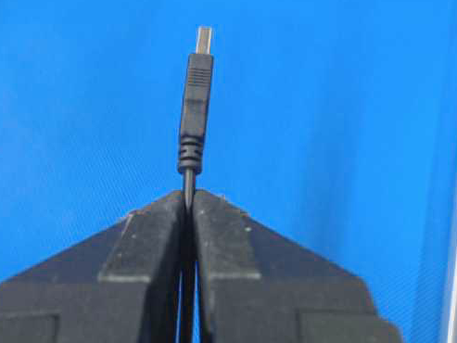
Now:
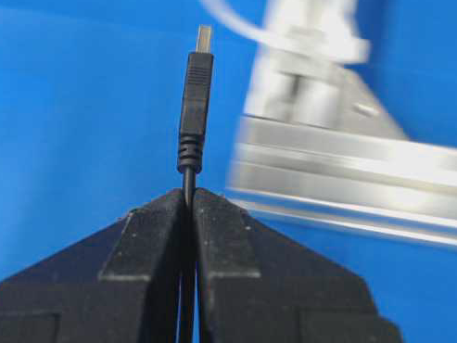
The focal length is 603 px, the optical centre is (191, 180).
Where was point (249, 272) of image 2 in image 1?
on the gripper
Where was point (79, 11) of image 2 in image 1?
out of view
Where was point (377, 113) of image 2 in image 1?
out of view
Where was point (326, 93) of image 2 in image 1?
out of view
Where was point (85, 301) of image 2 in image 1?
on the gripper
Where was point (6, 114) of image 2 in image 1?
out of view
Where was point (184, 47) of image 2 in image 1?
out of view
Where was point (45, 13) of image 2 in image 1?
out of view
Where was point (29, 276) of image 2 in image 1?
on the gripper
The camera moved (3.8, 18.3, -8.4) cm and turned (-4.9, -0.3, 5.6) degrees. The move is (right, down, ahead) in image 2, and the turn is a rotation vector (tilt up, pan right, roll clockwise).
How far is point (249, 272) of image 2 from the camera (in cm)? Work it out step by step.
In image 1: it moves with the camera, so can't triangulate
Estimated depth ≈ 8.6 cm
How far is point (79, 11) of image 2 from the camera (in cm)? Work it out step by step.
In image 1: out of view, so can't triangulate
Estimated depth ≈ 28.1 cm
